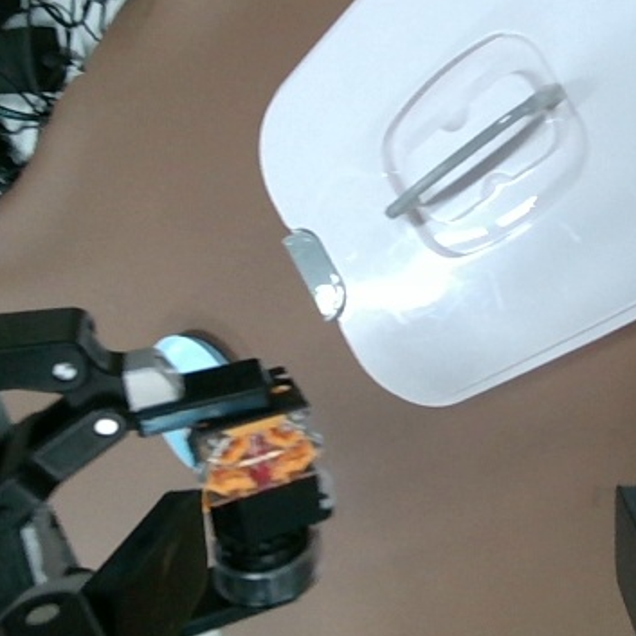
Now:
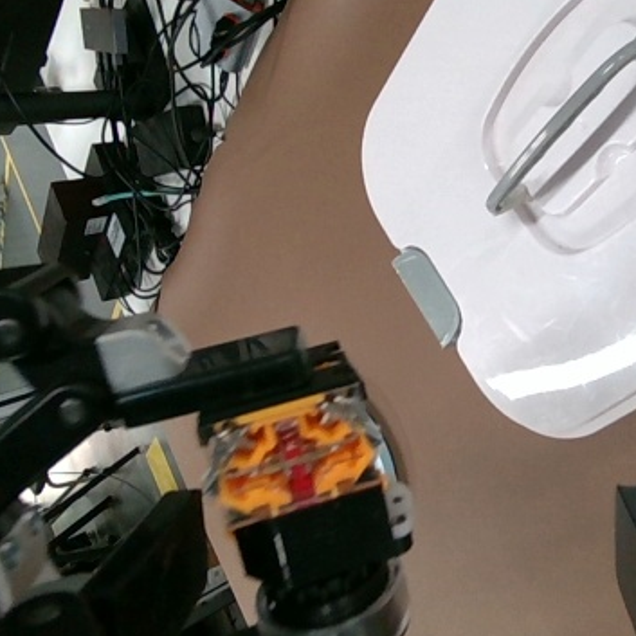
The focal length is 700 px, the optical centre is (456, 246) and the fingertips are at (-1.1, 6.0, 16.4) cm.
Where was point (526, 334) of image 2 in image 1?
[406, 318]
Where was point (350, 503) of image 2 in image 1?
[295, 487]
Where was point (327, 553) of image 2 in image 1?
[275, 521]
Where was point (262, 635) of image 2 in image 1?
[216, 573]
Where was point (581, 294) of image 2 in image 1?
[457, 291]
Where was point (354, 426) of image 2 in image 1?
[302, 435]
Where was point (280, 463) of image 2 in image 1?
[249, 460]
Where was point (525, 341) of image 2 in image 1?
[404, 324]
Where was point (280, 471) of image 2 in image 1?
[249, 465]
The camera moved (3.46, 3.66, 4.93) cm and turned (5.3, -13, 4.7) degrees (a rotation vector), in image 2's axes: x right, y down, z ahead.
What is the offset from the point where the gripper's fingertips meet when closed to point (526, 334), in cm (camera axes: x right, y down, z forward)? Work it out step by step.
Same point in image 1: (406, 318)
Lens distortion: small
Corrected for the turn = (406, 318) rotated by (-5.3, 13, -4.7) degrees = (575, 383)
Disparity in x = 575 - 526 = 49 px
Pixels from centre = 575 - 456 = 119 px
Depth = (focal length · move right - pixels from centre · move ahead) / disparity = (700 · 3.46 - 119 · 4.93) / 49 = (2422 - 586.67) / 49 = 1835.33 / 49 = 37.5 cm
Right of the camera = (x - centre x) · depth / focal length = (526 - 456) · 37.5 / 700 = 3.8 cm
Down from the camera = (y - centre y) · depth / focal length = (334 - 246) · 37.5 / 700 = 4.7 cm
From the fingertips = (right, down, depth) - fingertips = (3.8, 4.7, 37.5) - (-1.1, 6.0, 16.4) = (4.9, -1.3, 21.1) cm
Would the fingertips close on that exact spot? no
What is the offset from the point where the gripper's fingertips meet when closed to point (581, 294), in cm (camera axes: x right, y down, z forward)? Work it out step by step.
Same point in image 1: (457, 291)
Lens distortion: small
Corrected for the turn = (457, 291) rotated by (-5.3, 13, -4.7) degrees = (626, 352)
Disparity in y = 352 - 294 = 58 px
Pixels from centre = 352 - 246 = 106 px
Depth = (focal length · move down - pixels from centre · move ahead) / disparity = (700 · 3.66 - 106 · 4.93) / 58 = (2562 - 522.58) / 58 = 2039.42 / 58 = 35.2 cm
Right of the camera = (x - centre x) · depth / focal length = (581 - 456) · 35.2 / 700 = 6.3 cm
Down from the camera = (y - centre y) · depth / focal length = (294 - 246) · 35.2 / 700 = 2.4 cm
From the fingertips = (right, down, depth) - fingertips = (6.3, 2.4, 35.2) - (-1.1, 6.0, 16.4) = (7.4, -3.6, 18.8) cm
Would the fingertips close on that exact spot? no
